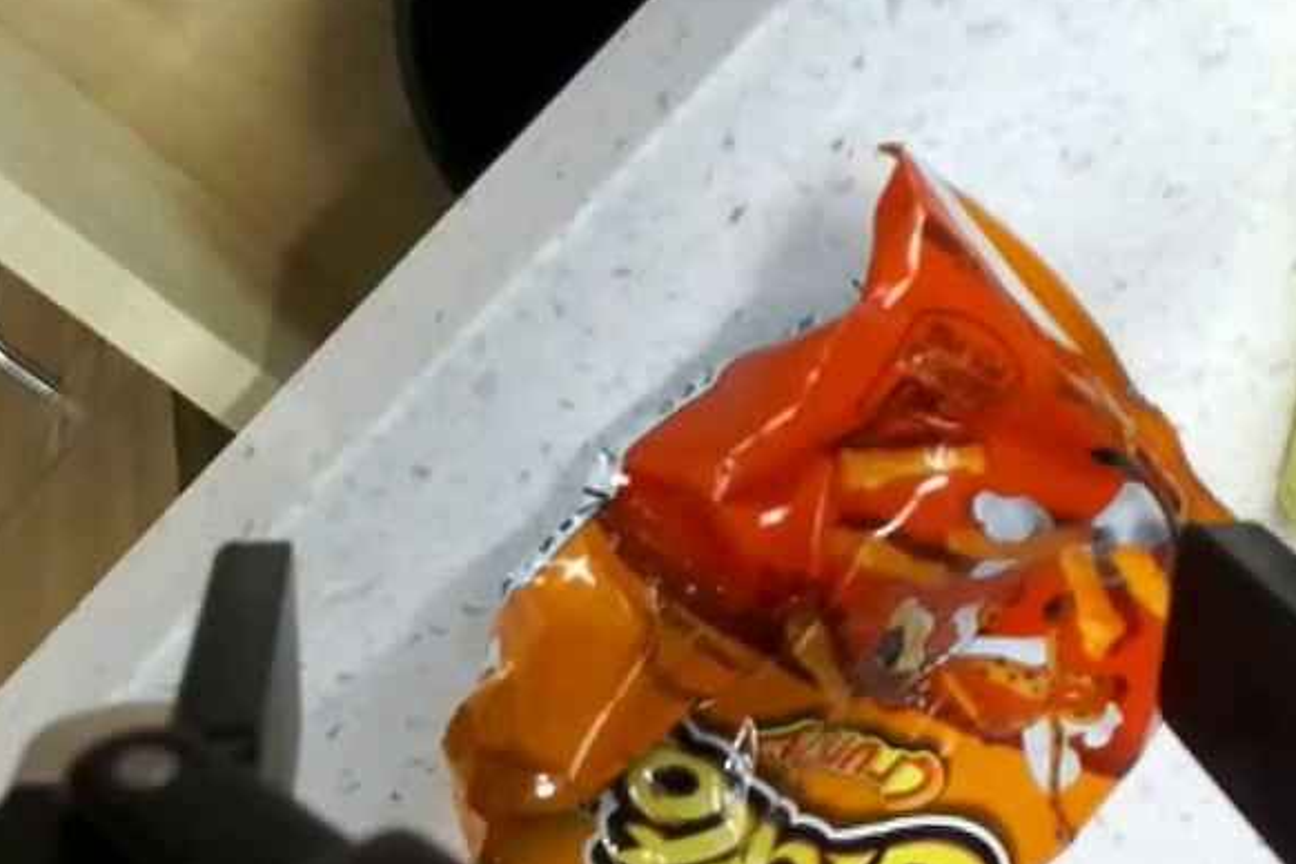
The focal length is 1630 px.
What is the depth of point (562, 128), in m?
0.241
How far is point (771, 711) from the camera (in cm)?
22.6
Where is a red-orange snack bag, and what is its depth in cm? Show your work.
Location: (804, 722)
Endpoints: (628, 456), (1079, 826)
Size in pixels = sqrt((1079 - 628)**2 + (826 - 456)**2) = 583 px
Physical size ~ 8.8 cm
Distance from the camera = focal length * physical size / size in pixels = 1630 * 8.8 / 583 = 24.6 cm
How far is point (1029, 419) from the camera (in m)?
0.216
